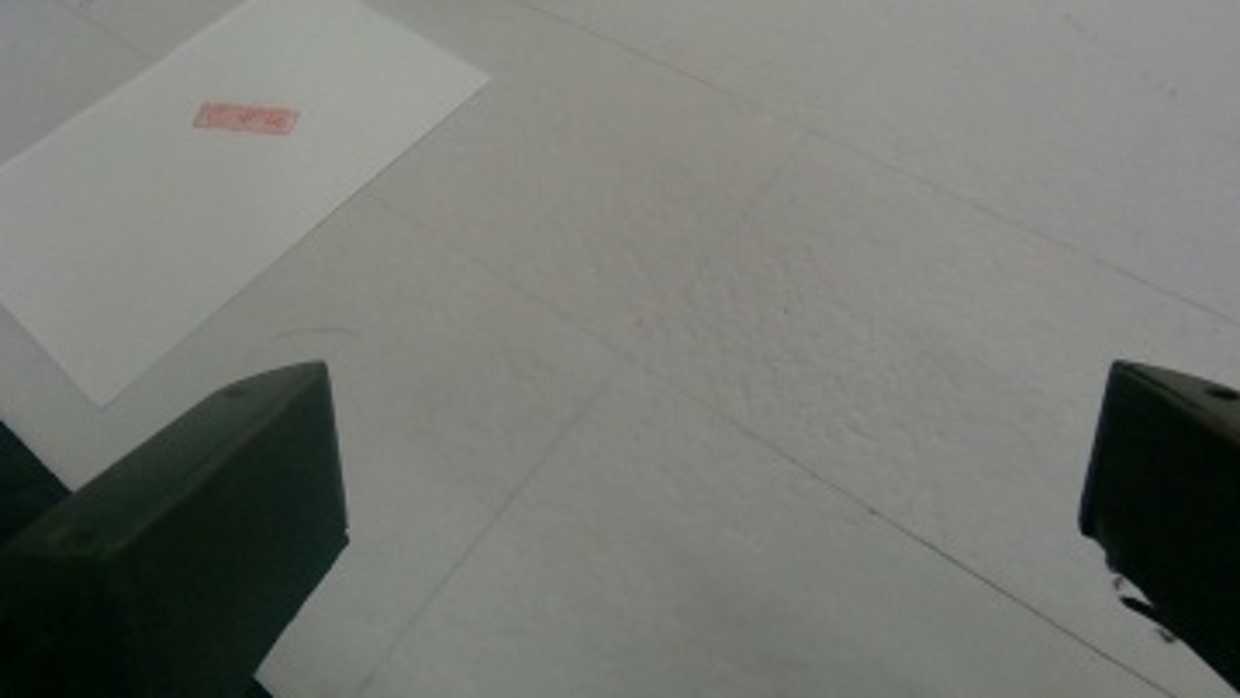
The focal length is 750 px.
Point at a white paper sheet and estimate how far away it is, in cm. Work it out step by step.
Position in the image: (122, 229)
Edges: (14, 312), (370, 12)
Size in pixels = √((370 − 14)² + (312 − 12)²) = 466 px
Real size ≈ 14.6 cm
Distance from the camera = focal length × real size ÷ size in pixels = 750 × 14.6 ÷ 466 = 23.5 cm
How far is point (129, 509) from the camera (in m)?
0.061
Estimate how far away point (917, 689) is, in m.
0.150
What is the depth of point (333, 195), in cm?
22.5
